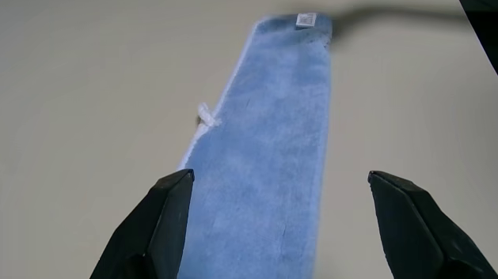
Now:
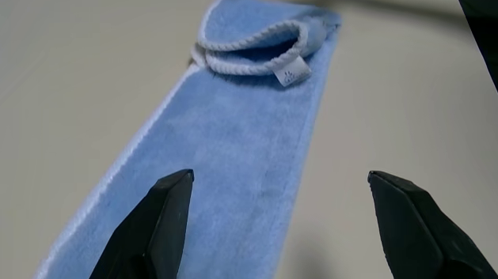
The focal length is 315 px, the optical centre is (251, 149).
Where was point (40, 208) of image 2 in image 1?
out of view
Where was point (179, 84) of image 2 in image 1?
[191, 142]
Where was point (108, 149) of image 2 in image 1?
hidden
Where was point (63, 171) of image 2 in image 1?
[94, 245]
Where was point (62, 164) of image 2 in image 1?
[92, 238]
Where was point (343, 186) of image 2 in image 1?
[360, 231]
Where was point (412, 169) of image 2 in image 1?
hidden
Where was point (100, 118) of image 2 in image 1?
[122, 186]
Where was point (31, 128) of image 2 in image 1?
[61, 205]
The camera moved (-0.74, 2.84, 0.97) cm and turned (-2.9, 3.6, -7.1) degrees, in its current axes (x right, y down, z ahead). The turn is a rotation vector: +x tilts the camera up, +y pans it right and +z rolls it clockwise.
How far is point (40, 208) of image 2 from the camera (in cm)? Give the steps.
Match in image 1: out of view, so can't triangulate
Depth by eye ≈ 19.1 cm
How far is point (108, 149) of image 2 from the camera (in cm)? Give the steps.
Match in image 1: hidden, so can't triangulate
Depth by eye ≈ 22.3 cm
